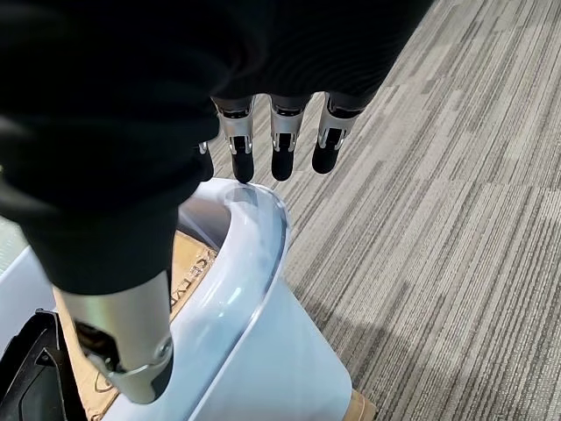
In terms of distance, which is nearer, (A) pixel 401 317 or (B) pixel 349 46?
(B) pixel 349 46

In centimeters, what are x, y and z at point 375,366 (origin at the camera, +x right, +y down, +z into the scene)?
(18.6, 24.4, 47.7)

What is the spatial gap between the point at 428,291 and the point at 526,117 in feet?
1.58

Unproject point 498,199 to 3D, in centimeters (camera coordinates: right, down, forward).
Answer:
(45.1, -4.8, 54.1)

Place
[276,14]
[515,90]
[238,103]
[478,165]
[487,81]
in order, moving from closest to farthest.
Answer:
1. [276,14]
2. [238,103]
3. [478,165]
4. [515,90]
5. [487,81]

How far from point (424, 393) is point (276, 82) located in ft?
1.69

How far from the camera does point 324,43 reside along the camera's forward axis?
70 mm

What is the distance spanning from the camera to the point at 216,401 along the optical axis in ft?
0.51

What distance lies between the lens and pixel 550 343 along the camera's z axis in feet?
1.26

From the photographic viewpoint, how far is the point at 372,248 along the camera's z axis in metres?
0.61

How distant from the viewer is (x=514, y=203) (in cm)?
52.1

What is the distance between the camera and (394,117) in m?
0.84

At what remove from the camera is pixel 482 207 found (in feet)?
1.80

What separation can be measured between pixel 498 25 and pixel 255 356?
122.2 cm

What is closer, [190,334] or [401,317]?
[190,334]

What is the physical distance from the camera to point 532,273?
0.44 m

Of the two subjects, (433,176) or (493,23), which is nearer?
(433,176)

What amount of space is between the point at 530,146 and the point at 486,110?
0.17 metres

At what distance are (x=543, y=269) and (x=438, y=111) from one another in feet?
1.65

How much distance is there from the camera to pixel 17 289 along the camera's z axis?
0.34 meters

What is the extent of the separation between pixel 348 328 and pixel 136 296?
539 mm

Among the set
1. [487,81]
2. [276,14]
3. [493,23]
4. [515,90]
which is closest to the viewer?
[276,14]

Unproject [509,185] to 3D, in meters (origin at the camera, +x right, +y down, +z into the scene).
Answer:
(0.479, -0.076, 0.547)
